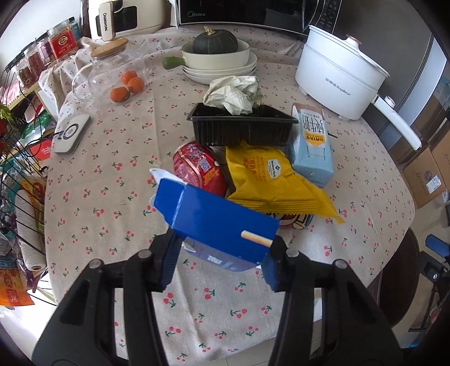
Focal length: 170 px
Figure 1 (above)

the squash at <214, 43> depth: 11in
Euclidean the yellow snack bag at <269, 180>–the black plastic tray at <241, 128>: 2in
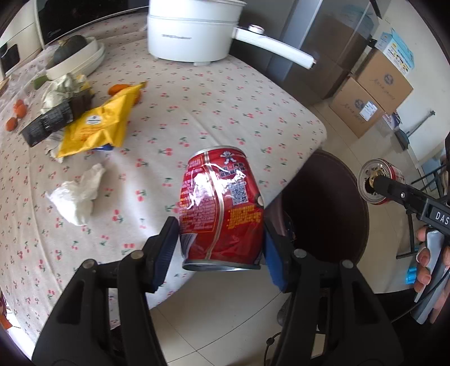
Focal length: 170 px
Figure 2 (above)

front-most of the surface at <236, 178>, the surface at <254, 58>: the surface at <236, 178>
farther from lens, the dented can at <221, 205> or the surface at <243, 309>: the surface at <243, 309>
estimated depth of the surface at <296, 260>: 3in
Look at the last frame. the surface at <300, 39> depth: 12in
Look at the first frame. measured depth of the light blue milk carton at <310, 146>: 7in
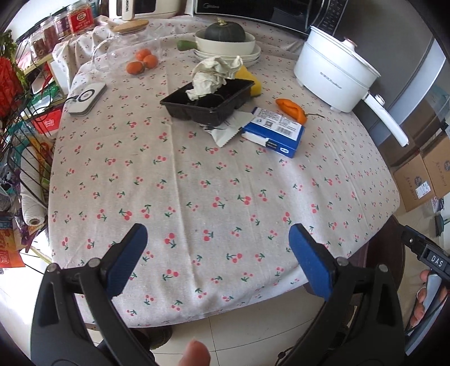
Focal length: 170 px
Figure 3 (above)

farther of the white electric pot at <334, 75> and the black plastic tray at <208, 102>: the white electric pot
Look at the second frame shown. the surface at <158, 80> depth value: 11in
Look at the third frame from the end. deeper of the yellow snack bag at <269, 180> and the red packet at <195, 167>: the red packet
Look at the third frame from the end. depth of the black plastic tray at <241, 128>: 7in
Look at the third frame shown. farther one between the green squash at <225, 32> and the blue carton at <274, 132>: the green squash
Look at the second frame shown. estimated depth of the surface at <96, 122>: 7in
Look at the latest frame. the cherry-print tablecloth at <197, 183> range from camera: 9in
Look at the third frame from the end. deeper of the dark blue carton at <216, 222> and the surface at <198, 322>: the surface at <198, 322>
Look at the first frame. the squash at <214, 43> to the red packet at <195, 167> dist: 11in
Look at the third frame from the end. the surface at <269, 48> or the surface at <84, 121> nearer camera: the surface at <84, 121>
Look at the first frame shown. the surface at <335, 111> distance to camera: 12in
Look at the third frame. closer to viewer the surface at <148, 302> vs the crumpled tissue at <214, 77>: the surface at <148, 302>
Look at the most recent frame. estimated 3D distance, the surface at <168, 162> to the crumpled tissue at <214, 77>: 6in
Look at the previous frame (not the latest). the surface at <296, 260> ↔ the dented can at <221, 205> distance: 2in
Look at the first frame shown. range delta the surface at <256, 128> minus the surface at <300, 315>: 5in
